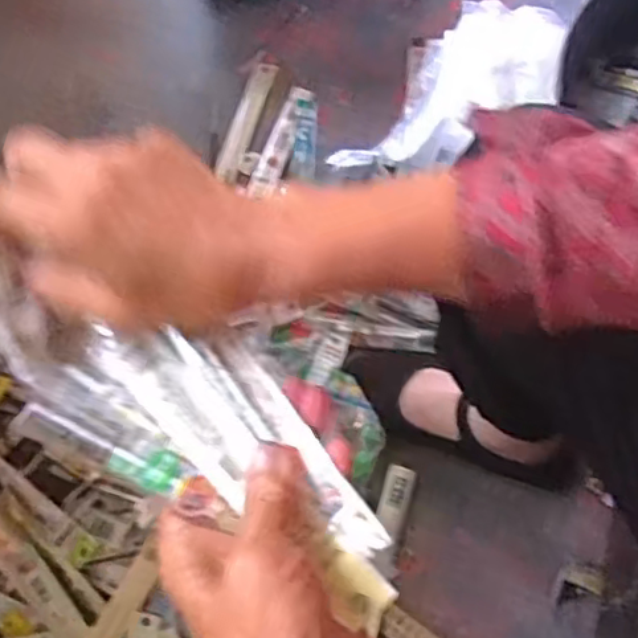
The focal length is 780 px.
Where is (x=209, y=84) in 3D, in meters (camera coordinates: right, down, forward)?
(-0.138, -0.301, 0.977)

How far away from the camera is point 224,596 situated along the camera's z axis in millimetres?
288

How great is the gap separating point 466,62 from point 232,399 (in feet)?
2.273

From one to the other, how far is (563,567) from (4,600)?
1.671 ft

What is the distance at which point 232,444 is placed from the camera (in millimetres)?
332

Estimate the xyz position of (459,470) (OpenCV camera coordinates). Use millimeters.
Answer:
(142, 149, 790)

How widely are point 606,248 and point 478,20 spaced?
0.685 m

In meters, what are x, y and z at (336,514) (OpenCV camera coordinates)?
(0.008, 0.079, 0.324)

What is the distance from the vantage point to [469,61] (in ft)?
2.962

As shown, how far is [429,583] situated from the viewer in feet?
2.389

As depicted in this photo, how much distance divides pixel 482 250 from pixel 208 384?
12.9 cm

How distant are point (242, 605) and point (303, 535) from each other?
0.045 metres

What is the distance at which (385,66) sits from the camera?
96.6cm

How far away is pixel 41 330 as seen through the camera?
0.329 meters

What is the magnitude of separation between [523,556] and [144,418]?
51.4 centimetres

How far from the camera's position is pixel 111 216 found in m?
0.292

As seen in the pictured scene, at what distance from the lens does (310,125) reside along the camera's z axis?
925mm

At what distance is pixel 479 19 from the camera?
0.897 m
